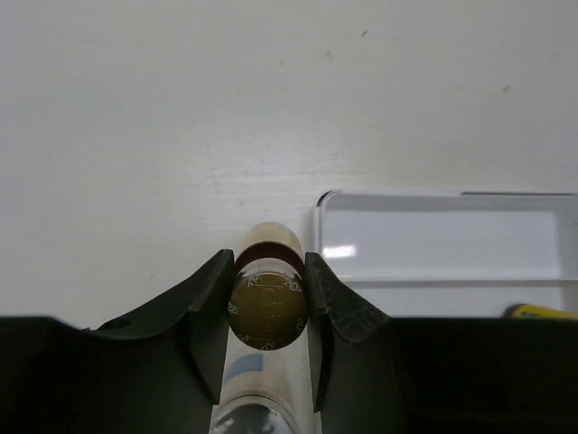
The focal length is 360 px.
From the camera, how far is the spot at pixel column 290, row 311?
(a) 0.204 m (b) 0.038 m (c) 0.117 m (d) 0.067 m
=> (c)
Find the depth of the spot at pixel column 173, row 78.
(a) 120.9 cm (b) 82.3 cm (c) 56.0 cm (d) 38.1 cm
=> (d)
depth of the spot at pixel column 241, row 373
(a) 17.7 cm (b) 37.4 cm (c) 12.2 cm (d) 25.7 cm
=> (d)
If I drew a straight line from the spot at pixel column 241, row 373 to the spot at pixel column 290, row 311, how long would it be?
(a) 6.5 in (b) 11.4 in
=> (a)
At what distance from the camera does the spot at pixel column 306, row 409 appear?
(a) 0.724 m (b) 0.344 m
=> (b)
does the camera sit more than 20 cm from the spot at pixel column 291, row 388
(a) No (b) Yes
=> (b)
